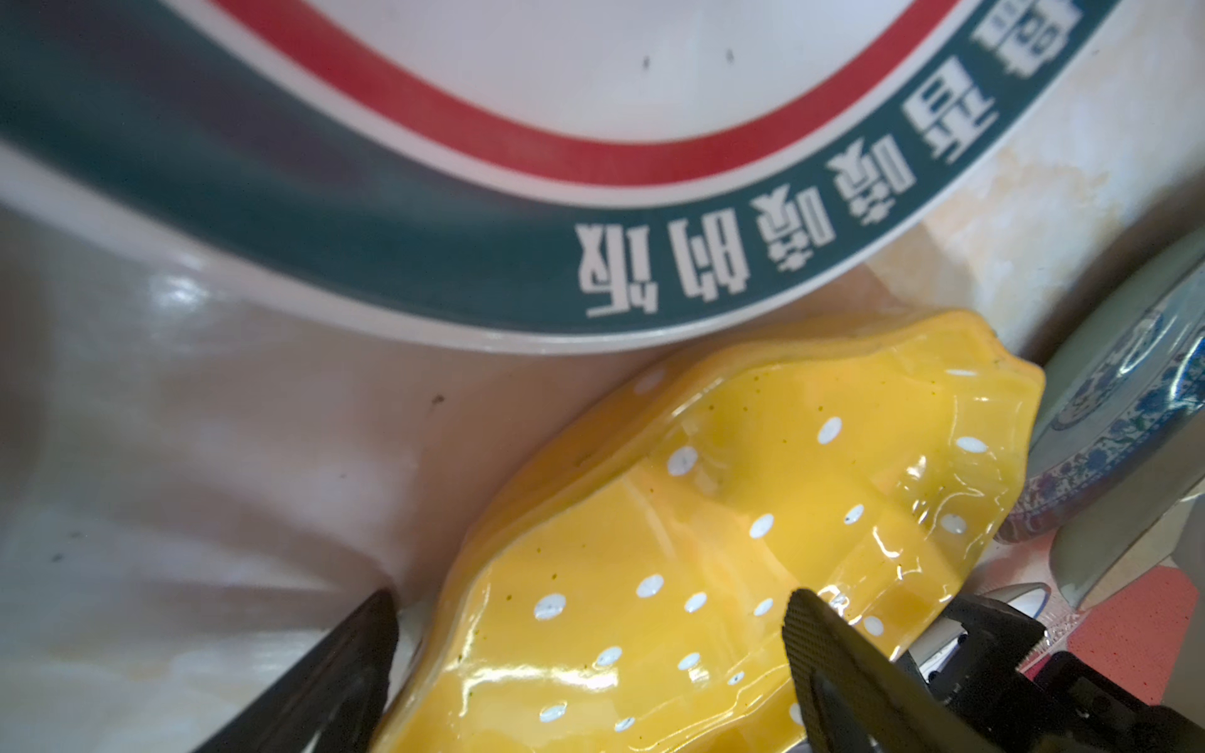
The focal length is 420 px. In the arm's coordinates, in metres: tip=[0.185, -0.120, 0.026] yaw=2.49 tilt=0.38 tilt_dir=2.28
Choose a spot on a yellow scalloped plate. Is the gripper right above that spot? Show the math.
Yellow scalloped plate: at (813, 453)
Going straight down, the gripper lands at: (574, 571)
Gap right in the picture ≈ 0.068 m
Gap up in the picture ≈ 0.015 m
Picture right, in the arm's axes = (cos(yaw), sin(yaw)) = (cos(2.49), sin(2.49)) = (-0.795, 0.606)
Picture up, in the arm's axes = (-sin(yaw), cos(yaw)) = (-0.606, -0.795)
Move = gap right * picture right + gap up * picture up = 0.068 * (-0.795, 0.606) + 0.015 * (-0.606, -0.795) = (-0.063, 0.029) m
Target = tip + move = (0.185, -0.120) + (-0.063, 0.029) = (0.122, -0.091) m
Distance to move = sqrt((-0.063)^2 + 0.029^2) = 0.069 m
Lined up (within 0.02 m)? 0.069 >= 0.02, so no
